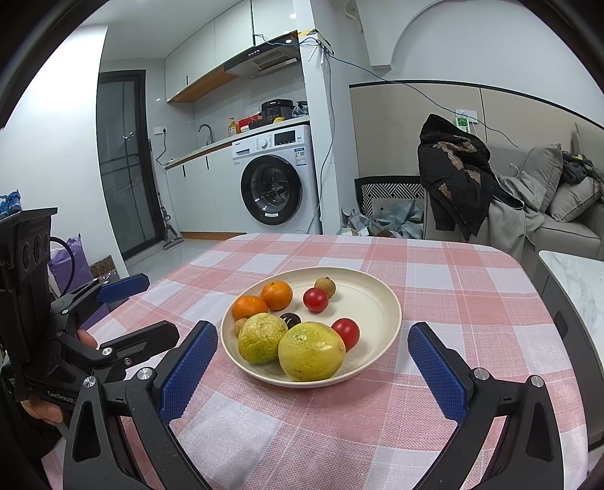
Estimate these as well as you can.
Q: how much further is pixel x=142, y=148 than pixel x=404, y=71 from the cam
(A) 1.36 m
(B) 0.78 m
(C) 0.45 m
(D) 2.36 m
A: (C)
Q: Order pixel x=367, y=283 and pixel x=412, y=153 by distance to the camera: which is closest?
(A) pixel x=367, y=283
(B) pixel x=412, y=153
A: (A)
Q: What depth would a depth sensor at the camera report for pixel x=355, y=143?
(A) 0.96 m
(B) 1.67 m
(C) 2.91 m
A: (B)
